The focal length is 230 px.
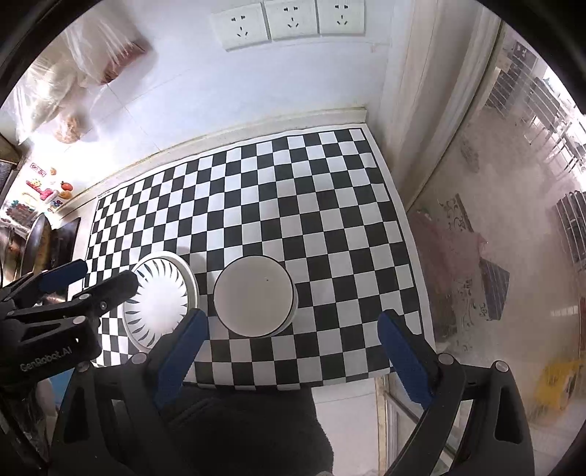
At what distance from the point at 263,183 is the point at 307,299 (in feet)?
0.845

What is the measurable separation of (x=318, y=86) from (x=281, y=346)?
53.0 centimetres

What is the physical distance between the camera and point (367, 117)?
0.483m

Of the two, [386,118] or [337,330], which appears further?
[386,118]

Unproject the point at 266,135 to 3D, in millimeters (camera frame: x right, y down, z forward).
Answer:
(-66, -284, 517)

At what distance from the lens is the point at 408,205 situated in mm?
557

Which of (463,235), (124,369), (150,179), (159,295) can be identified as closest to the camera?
(124,369)

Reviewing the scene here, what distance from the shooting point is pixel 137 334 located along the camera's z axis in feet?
1.147

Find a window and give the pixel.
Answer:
[513, 219]

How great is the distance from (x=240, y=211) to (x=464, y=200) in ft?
1.468

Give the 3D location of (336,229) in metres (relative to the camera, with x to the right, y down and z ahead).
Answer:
(0.081, -0.034, 0.414)

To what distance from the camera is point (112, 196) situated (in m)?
0.547

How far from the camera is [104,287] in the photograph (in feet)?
0.327

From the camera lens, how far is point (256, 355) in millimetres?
357

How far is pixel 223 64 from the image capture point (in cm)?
31.9

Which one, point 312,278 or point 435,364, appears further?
point 312,278

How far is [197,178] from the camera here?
502mm

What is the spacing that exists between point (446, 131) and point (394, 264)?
0.272 m

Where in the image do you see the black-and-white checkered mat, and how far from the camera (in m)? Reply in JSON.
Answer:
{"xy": [293, 182], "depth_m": 0.460}
